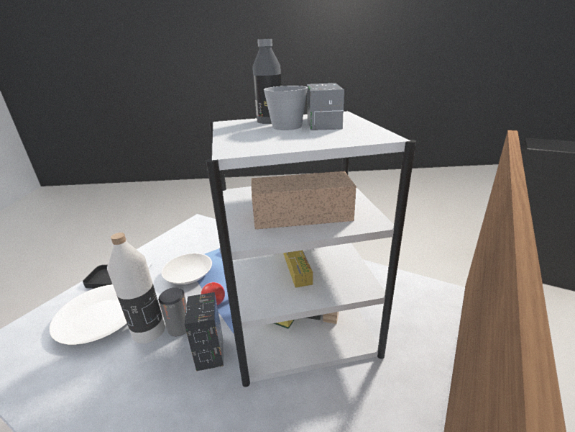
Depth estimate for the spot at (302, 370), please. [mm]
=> Around 773 millimetres
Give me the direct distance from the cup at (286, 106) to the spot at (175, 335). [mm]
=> Around 665 millimetres
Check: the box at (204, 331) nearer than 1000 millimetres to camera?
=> Yes
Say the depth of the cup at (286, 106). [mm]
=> Around 632 millimetres
